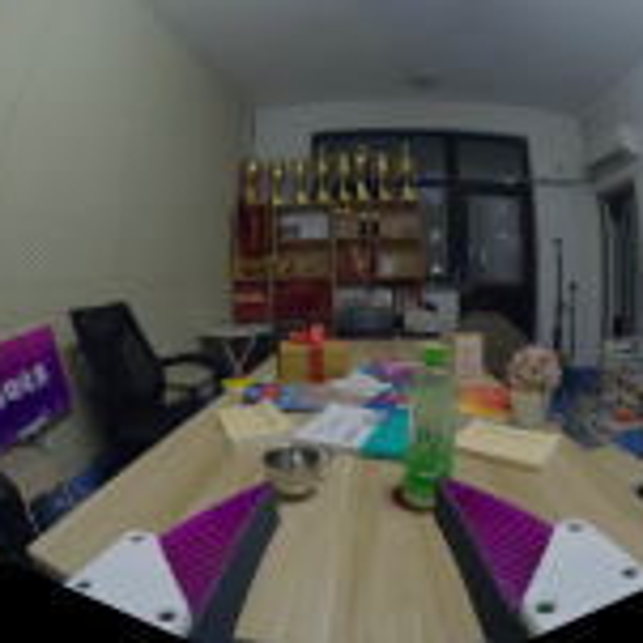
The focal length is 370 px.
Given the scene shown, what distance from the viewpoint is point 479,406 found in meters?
0.747

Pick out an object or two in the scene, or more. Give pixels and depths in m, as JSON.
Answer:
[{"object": "wooden desk", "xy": [351, 547], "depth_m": 0.359}]

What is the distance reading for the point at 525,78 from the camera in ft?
8.152

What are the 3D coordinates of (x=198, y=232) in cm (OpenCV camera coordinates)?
(-97.0, -69.6, 273.2)

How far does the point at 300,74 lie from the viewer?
2807 mm

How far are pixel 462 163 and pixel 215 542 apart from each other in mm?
3954

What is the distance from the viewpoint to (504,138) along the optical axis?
3.240 meters

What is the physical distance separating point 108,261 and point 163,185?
2.450ft

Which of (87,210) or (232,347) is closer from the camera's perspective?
(87,210)

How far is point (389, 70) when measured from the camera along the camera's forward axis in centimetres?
272.2

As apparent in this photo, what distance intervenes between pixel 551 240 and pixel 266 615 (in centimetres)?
405.3

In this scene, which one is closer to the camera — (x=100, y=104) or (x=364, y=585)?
(x=364, y=585)

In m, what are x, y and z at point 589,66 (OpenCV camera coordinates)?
(2.193, -2.273, 1.910)

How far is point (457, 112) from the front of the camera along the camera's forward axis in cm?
325.8

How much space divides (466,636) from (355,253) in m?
3.260

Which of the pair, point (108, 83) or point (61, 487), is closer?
point (61, 487)

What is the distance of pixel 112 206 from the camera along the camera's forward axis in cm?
173.2

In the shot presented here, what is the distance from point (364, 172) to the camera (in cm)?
332.7
